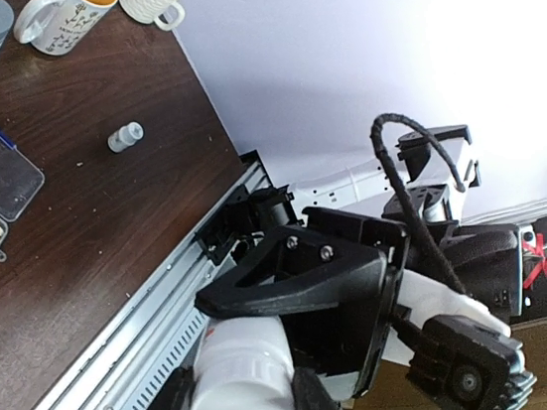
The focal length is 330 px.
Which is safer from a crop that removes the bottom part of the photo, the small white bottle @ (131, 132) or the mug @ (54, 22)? the mug
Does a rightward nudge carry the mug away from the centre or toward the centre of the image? toward the centre
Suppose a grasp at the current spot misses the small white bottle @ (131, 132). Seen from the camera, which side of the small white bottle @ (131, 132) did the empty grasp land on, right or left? right
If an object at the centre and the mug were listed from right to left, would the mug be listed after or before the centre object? after
